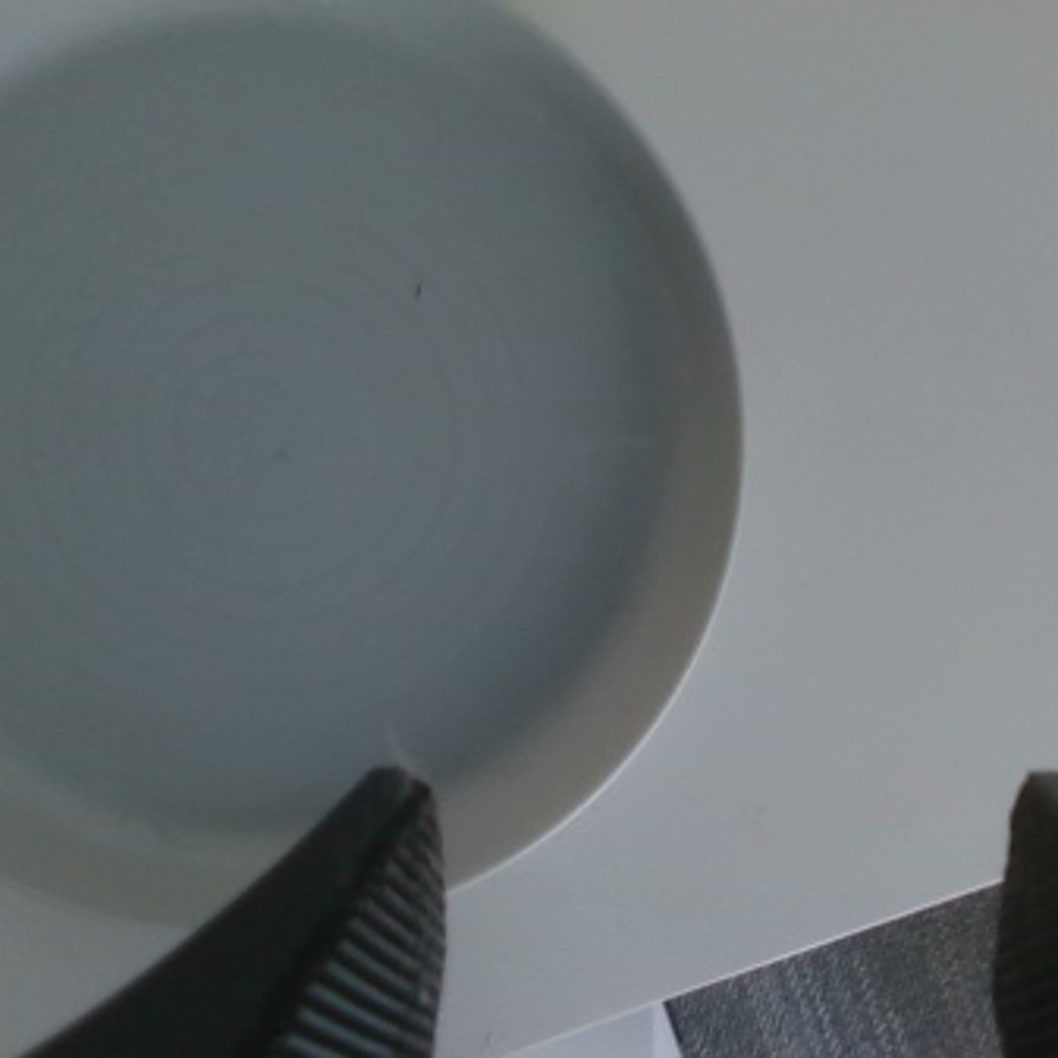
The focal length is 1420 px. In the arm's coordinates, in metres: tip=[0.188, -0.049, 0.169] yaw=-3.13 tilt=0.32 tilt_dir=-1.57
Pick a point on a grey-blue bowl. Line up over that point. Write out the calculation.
Grey-blue bowl: pixel (230, 400)
Spot straight below the gripper: (689, 639)
Gap right in the image ≈ -0.089 m
Gap up in the image ≈ 0.042 m
Image right, in the arm's axes = (cos(yaw), sin(yaw)) = (cos(-3.13), sin(-3.13)) = (-1.000, -0.012)
Image up, in the arm's axes = (-sin(yaw), cos(yaw)) = (0.012, -1.000)
Move = gap right * image right + gap up * image up = -0.089 * (-1.000, -0.012) + 0.042 * (0.012, -1.000) = (0.090, -0.041) m
Goal = tip + move = (0.188, -0.049) + (0.090, -0.041) = (0.278, -0.090) m
Distance to move = sqrt(0.090^2 + (-0.041)^2) = 0.099 m
Lined up before the move (within 0.02 m)? 0.099 >= 0.02, so no
